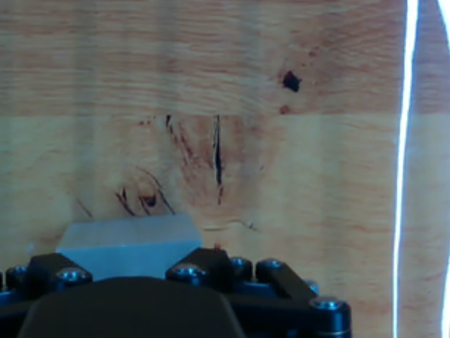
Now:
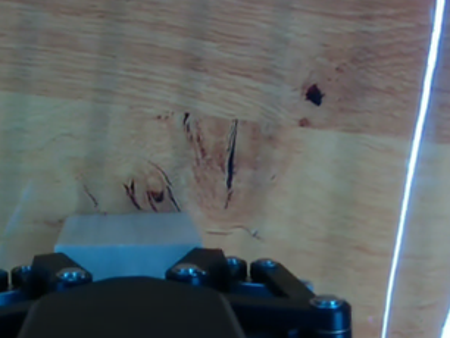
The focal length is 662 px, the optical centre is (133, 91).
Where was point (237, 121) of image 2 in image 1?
[218, 116]
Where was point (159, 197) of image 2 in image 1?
[152, 201]
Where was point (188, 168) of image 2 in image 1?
[177, 169]
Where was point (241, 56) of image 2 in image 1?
[215, 52]
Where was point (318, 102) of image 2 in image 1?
[295, 88]
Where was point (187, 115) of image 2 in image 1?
[169, 117]
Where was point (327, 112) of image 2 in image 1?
[306, 97]
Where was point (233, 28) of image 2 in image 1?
[202, 26]
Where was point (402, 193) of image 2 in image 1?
[391, 167]
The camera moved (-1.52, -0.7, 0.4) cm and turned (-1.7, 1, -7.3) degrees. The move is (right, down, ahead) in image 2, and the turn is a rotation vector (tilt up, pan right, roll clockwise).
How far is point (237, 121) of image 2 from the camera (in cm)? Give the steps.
Match in image 1: (218, 116)
Lens distortion: small
Without the rotation = (218, 116) rotated by (1.7, -1, 7.3) degrees = (204, 106)
Parallax in x = 204 - 237 = -33 px
Pixels from centre = 204 - 133 = 71 px
Depth = (focal length * move right - pixels from centre * move ahead) / parallax = (662 * (-1.52) - 71 * 0.4) / (-33) = (-1006.24 - 28.4) / (-33) = -1034.64 / (-33) = 31.4 cm
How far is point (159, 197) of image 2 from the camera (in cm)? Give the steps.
Match in image 1: (152, 201)
Lens distortion: small
Without the rotation = (152, 201) rotated by (1.7, -1, 7.3) degrees = (128, 182)
Parallax in x = 128 - 159 = -31 px
Pixels from centre = 128 - 133 = -5 px
Depth = (focal length * move right - pixels from centre * move ahead) / parallax = (662 * (-1.52) - (-5) * 0.4) / (-31) = (-1006.24 - (-2)) / (-31) = -1004.24 / (-31) = 32.4 cm
